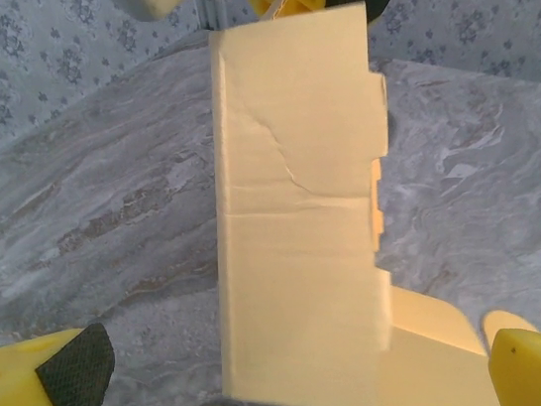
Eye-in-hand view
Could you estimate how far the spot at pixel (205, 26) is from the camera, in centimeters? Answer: Depth: 77.4 cm.
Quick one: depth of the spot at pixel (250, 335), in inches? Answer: The depth is 3.9 in.
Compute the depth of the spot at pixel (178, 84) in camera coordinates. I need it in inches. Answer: 22.7 in.
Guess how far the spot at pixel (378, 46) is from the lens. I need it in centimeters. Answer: Maybe 63.1 cm.
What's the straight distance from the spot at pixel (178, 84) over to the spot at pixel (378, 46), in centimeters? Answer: Just about 32.8 cm.
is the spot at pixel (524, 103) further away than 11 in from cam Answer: yes
